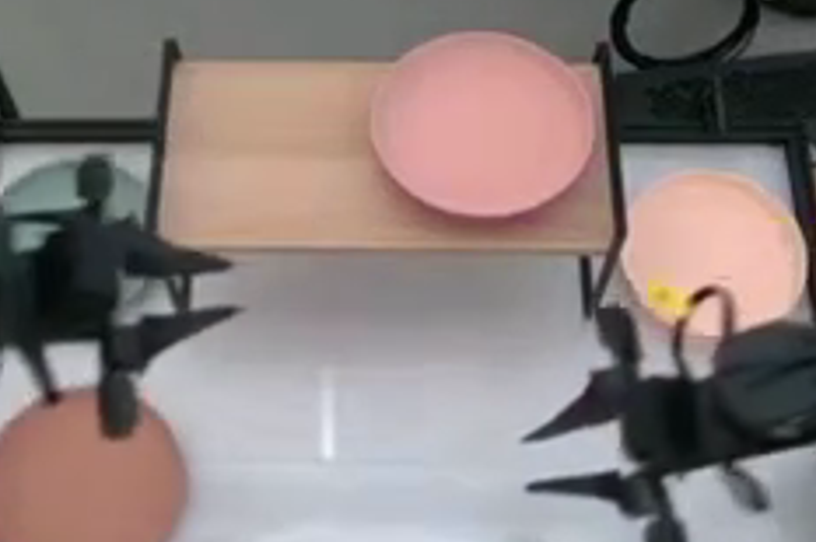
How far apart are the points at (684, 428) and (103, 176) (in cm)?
39.9
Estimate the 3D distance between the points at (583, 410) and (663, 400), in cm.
8.5
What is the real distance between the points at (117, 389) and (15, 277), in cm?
9.4
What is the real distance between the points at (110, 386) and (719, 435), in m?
0.381
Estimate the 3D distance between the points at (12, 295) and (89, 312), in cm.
5.4
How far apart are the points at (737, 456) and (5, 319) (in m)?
0.468
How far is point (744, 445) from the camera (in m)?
0.708
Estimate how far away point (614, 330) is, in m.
0.747
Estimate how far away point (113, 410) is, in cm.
67.8
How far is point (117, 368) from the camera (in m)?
0.686
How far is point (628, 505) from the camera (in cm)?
72.9
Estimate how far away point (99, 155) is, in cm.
72.2
